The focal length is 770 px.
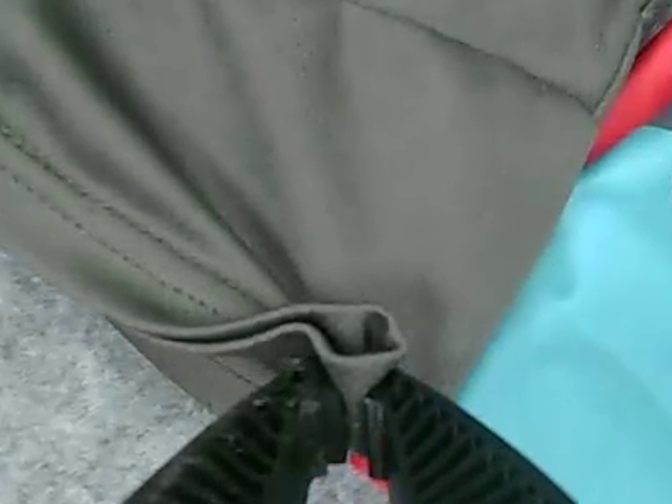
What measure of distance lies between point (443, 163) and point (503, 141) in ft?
0.046

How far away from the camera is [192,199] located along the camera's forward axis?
0.163 meters

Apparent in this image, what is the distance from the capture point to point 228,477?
0.338ft

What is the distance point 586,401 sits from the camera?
17.2cm

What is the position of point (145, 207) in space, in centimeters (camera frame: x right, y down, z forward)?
(-3.9, -0.9, 16.3)

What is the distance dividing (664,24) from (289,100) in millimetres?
93

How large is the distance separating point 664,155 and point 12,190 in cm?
13.8

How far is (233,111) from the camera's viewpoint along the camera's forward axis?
166 millimetres

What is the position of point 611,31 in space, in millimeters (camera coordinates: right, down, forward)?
(62, -49, 170)

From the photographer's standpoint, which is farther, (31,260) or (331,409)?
(31,260)

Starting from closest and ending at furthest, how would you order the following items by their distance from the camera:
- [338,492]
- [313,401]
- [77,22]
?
[313,401], [77,22], [338,492]

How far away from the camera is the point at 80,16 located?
0.163 metres

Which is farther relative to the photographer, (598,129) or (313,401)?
(598,129)

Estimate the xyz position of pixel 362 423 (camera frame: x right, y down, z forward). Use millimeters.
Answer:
(4, 29, 128)

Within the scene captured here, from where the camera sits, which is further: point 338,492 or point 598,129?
point 338,492

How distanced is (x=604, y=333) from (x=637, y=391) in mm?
17

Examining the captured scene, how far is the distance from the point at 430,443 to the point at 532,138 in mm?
81

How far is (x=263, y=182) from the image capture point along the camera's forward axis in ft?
0.542

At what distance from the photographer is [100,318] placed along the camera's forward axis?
187 millimetres

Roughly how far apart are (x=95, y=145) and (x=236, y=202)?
0.030 meters

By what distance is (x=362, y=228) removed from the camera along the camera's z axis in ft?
0.539

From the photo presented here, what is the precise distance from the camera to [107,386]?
0.630ft

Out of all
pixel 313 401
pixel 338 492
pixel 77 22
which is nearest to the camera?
pixel 313 401
